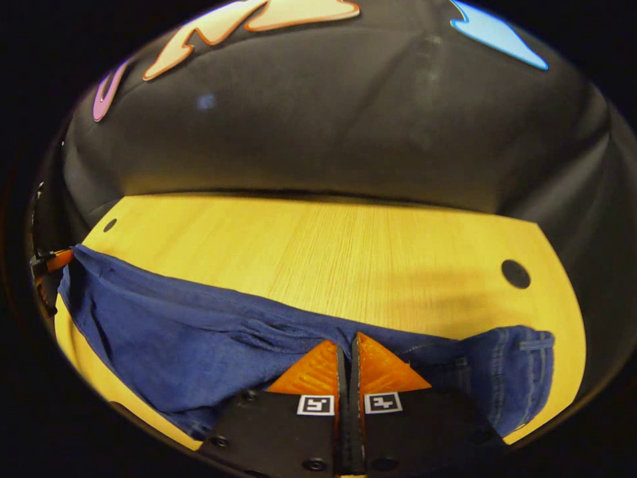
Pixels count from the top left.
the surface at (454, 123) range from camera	204 millimeters
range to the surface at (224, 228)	299 millimeters
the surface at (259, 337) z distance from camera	162 millimeters
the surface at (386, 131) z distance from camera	241 millimeters
